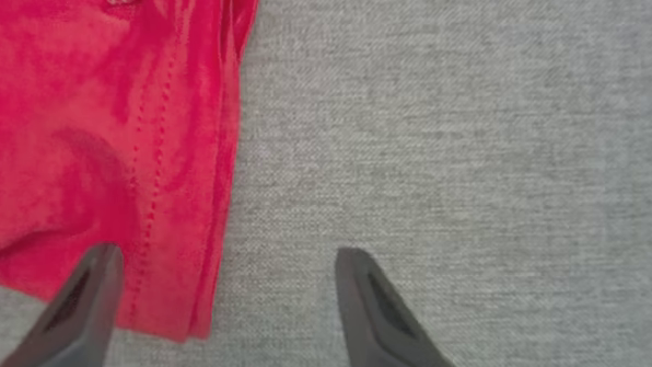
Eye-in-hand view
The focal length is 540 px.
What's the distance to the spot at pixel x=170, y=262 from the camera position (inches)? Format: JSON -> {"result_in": 4.7}
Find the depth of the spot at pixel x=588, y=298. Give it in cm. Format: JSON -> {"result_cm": 13.6}
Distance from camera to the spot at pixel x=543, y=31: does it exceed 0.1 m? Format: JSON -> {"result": true}
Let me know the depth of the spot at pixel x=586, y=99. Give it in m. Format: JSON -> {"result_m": 0.141}
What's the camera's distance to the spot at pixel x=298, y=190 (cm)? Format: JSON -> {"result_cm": 13.1}
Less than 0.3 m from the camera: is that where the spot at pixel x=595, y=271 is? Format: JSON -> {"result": true}
